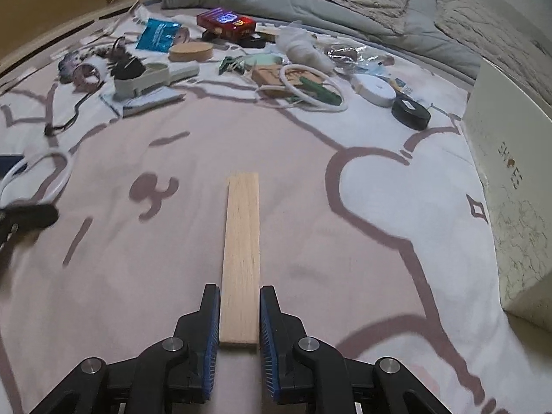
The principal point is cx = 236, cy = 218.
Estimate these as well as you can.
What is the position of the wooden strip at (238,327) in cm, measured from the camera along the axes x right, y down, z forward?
[-0.1, 4.4, 11.0]
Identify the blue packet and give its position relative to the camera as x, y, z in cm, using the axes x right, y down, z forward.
[-13.5, -32.1, 35.0]
